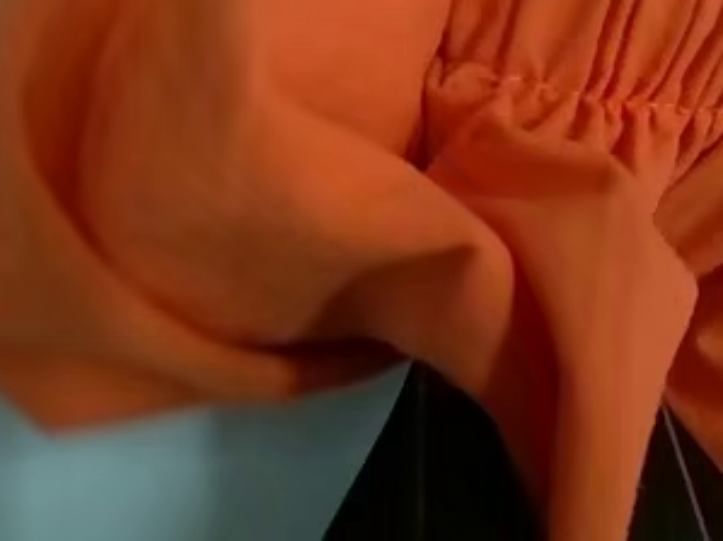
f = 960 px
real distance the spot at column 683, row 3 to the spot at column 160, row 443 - 6.0 centimeters
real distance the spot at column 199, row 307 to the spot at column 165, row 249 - 0.6 centimeters
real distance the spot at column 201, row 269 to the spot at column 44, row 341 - 1.4 centimeters
